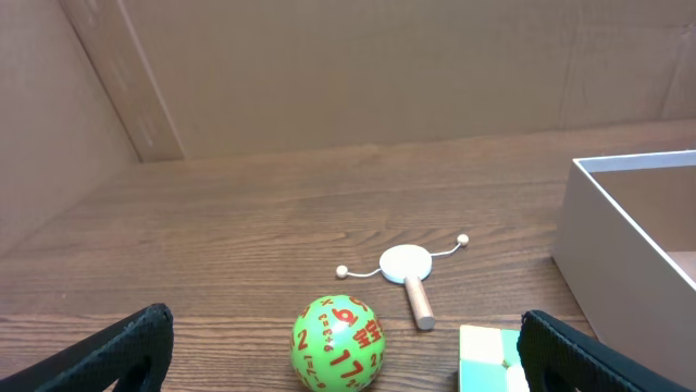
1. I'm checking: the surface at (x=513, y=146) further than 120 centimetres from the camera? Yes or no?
no
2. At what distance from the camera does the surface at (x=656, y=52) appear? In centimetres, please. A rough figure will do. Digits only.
50
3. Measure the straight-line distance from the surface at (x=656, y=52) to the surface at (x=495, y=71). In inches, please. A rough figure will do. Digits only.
9
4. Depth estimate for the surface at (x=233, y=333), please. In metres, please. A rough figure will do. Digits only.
0.31
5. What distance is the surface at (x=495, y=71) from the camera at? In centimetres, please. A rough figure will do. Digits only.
53
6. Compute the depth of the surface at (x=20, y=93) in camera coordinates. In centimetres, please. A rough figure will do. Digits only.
49
